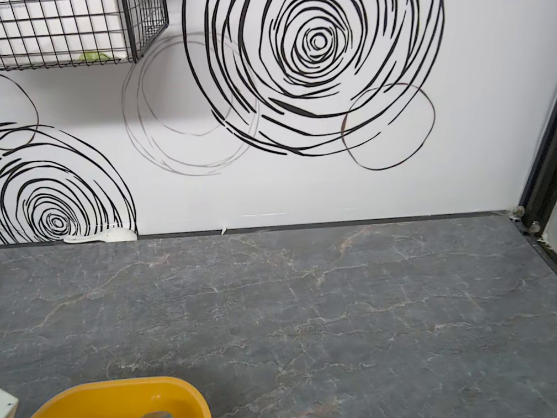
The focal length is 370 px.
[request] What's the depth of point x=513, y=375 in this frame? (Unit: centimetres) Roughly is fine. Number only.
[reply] 38
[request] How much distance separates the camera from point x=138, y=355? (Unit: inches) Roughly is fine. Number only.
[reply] 16
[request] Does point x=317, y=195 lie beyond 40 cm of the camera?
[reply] yes
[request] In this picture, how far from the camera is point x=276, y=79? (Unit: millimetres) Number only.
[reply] 518
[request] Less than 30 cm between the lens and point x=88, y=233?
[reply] no
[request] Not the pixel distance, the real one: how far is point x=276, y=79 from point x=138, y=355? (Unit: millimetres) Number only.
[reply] 376
